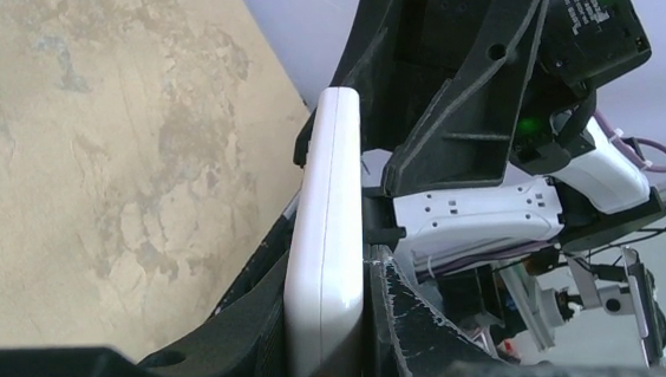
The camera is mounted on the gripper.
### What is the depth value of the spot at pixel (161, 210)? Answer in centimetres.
About 50.0 cm.

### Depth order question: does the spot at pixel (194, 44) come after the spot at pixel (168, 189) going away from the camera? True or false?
True.

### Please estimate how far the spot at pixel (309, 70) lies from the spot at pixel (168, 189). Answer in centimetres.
About 38.6 cm.

